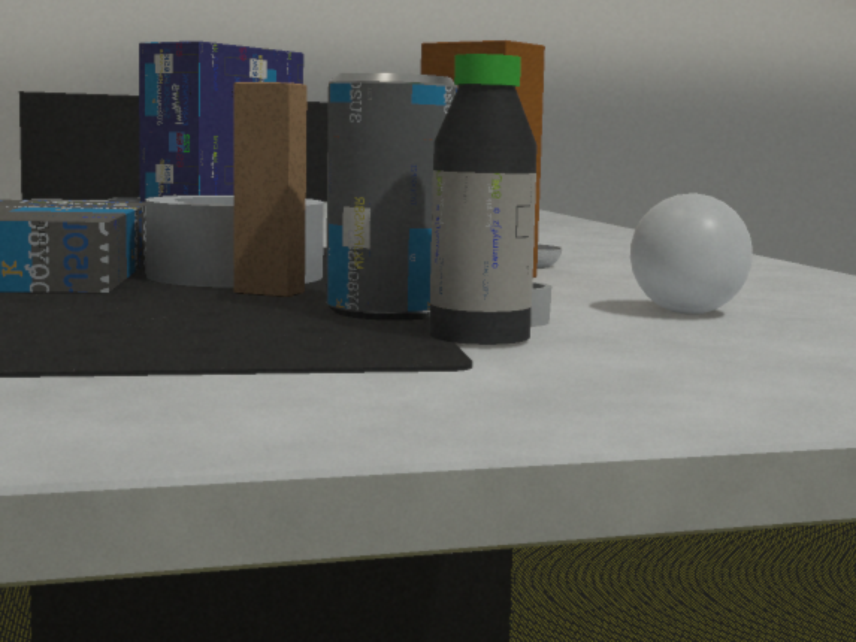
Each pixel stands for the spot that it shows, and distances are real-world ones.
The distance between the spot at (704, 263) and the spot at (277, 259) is 23 centimetres.
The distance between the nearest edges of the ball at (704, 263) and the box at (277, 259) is 19 centimetres.
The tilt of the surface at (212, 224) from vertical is 0 degrees.
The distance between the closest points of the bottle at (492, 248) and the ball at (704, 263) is 10 centimetres.
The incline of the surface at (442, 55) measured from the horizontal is 90 degrees.
